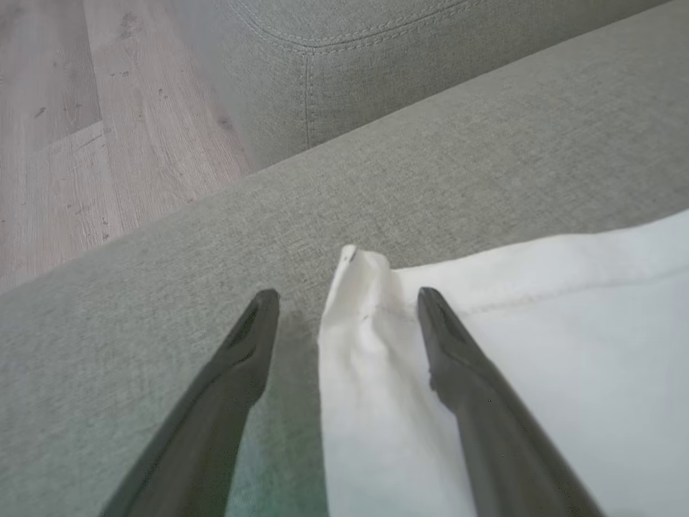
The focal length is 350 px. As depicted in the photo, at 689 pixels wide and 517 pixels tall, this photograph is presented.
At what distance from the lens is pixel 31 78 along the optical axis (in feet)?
2.97

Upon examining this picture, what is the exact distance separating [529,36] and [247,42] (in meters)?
0.22

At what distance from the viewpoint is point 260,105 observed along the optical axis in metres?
0.29

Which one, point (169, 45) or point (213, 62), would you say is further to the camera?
point (169, 45)

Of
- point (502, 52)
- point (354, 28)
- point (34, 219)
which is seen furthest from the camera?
point (34, 219)

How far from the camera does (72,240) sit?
0.62 meters

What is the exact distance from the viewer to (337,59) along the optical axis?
24.4 cm

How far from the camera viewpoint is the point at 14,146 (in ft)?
2.55

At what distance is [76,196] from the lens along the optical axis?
2.219ft

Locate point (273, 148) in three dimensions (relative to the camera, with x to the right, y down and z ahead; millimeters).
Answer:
(-60, -93, 302)

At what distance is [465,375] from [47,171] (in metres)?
0.93

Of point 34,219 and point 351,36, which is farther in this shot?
point 34,219

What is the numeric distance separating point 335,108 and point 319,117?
1.5cm

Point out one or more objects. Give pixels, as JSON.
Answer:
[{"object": "white sleeve", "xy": [571, 359]}]

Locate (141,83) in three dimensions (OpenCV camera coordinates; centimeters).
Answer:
(-47.4, -41.0, 82.6)

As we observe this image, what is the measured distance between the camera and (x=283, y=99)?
10.67 inches

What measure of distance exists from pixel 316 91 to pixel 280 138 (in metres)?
0.05

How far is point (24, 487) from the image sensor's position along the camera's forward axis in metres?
0.09
